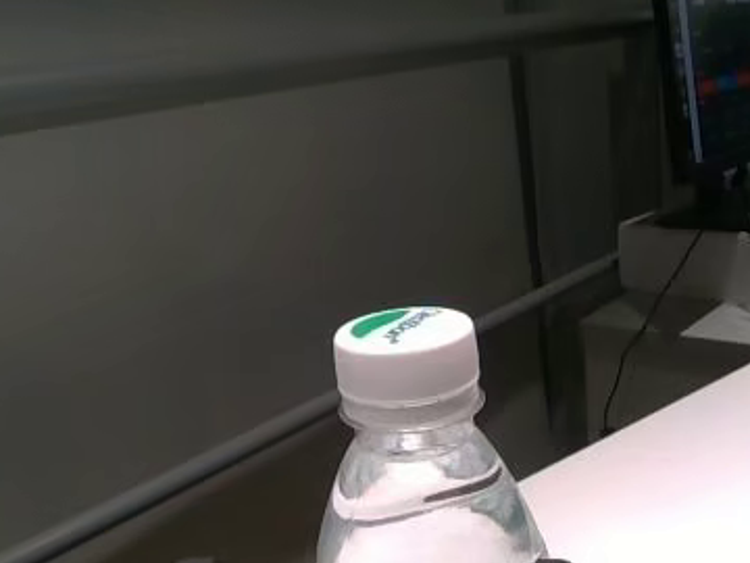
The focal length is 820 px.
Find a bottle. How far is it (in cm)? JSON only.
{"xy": [432, 545], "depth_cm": 18.7}
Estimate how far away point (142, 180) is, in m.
0.89
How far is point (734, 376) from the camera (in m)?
0.70
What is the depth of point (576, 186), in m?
1.45
